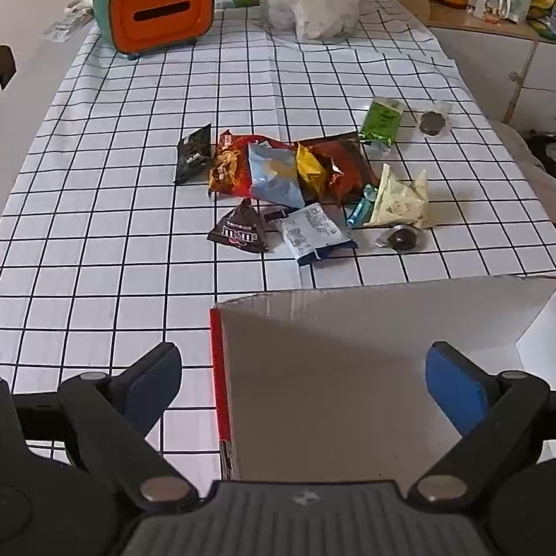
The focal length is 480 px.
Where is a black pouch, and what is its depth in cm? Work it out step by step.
Location: (192, 153)
Endpoints: (192, 182), (196, 130)
Apparent span = sqrt((196 - 192)**2 + (182 - 130)**2) = 52 px
Real span ~ 6.2 cm
Depth = focal length * real span / apparent span = 480 * 6.2 / 52 = 57.2 cm
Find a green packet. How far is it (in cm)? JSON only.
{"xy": [380, 121], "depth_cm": 62.0}
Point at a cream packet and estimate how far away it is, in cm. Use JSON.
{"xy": [401, 200], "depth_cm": 48.8}
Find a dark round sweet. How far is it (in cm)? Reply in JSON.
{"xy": [433, 124], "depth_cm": 65.4}
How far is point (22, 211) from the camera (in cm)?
48.8
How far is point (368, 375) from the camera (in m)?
0.391
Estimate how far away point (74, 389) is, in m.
0.086
